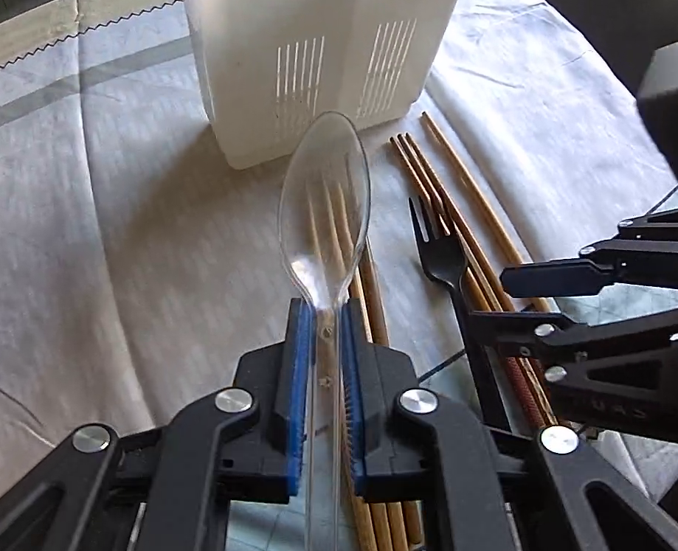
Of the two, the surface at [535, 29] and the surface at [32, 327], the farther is the surface at [535, 29].
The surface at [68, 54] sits 28.9 cm from the camera.
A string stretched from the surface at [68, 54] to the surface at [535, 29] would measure 42.7 cm.
